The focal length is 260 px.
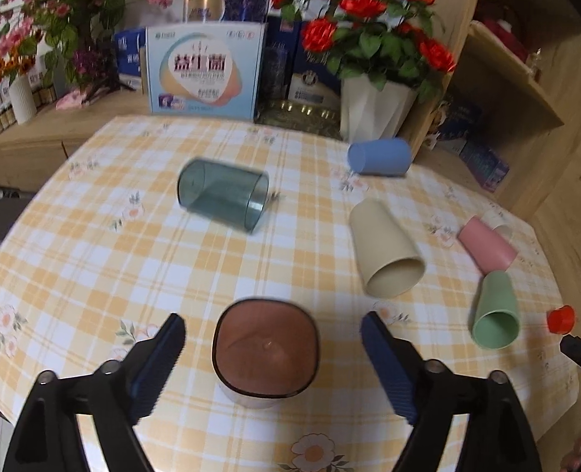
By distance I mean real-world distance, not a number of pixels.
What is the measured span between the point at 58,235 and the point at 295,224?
12.75 inches

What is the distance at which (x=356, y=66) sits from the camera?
14.84 inches

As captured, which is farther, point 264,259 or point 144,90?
point 144,90

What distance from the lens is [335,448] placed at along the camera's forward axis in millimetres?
166

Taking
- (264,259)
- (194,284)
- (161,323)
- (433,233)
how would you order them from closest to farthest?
(161,323)
(194,284)
(264,259)
(433,233)

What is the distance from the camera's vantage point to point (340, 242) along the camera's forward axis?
0.322m

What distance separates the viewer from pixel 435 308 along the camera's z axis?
0.284 m

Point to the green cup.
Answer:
(496, 310)

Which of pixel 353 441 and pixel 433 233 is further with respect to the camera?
pixel 433 233

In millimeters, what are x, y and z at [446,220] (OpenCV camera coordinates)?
(294, -31, 417)

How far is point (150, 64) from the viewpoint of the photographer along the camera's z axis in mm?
434

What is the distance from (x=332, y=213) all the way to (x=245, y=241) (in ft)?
0.432

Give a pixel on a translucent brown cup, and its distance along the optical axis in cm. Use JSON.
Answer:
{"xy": [267, 354], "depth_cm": 13.1}

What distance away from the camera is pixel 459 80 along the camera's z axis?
60.4 cm

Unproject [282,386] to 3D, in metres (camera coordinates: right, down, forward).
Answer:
(-0.003, 0.080, 0.120)

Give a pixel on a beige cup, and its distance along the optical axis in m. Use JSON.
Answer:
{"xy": [386, 247], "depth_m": 0.245}

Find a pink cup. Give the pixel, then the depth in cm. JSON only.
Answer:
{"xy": [488, 248], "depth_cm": 32.1}

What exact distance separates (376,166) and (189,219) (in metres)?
0.314

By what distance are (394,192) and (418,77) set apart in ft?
0.726

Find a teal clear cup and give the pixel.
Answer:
(224, 195)

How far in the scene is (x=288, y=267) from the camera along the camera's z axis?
0.282 metres

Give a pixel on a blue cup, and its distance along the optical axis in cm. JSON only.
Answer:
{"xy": [380, 157], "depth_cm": 40.8}

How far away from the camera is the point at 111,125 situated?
426 mm
